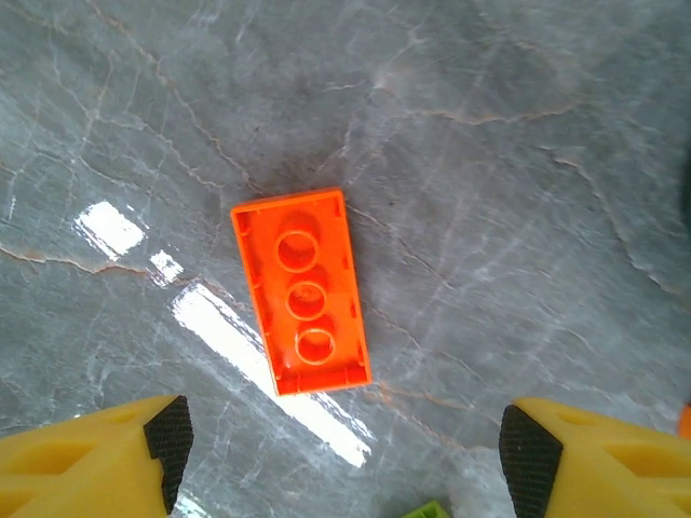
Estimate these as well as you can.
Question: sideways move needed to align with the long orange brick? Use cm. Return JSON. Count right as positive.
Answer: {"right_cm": -1.4}

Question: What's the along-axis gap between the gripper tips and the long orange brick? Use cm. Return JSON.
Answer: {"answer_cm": 4.4}

